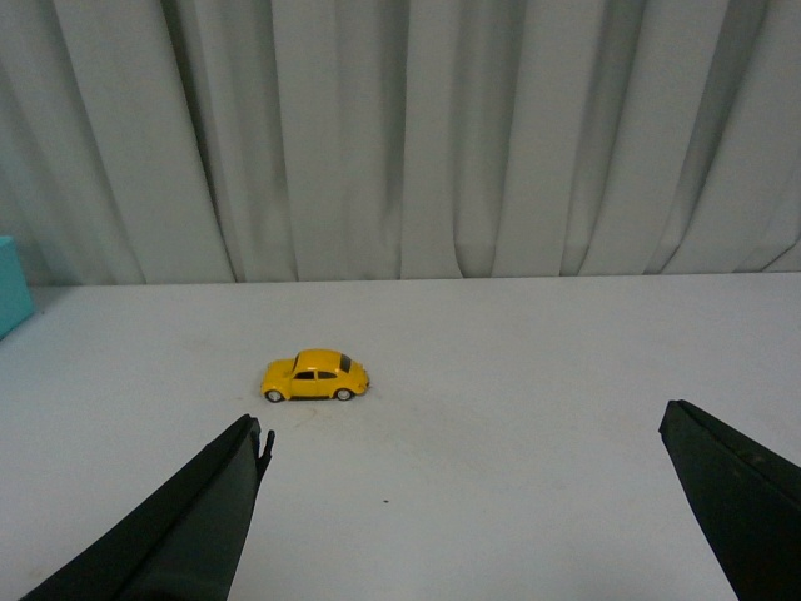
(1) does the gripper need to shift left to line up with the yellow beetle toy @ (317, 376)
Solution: Yep
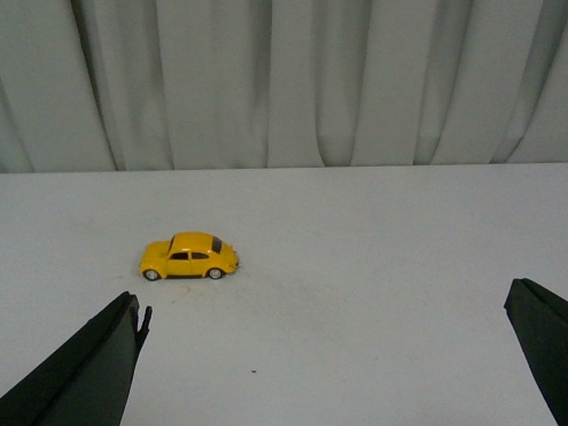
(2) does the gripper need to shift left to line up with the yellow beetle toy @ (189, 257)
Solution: Yep
